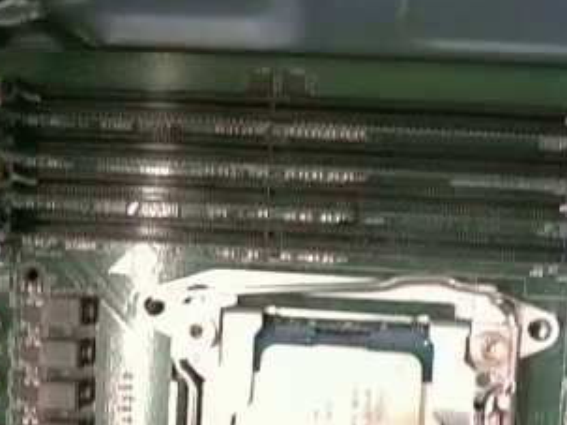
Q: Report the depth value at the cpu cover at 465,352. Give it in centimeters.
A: Somewhere near 17.3cm.
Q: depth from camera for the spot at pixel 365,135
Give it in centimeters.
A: Roughly 18.3cm.
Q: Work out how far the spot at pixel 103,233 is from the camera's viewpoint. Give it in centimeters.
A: 18.8cm from the camera.
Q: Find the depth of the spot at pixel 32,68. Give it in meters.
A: I'd say 0.192m.
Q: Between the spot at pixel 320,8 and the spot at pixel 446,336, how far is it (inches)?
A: Just about 3.1in.
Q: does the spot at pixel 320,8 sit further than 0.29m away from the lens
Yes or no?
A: no
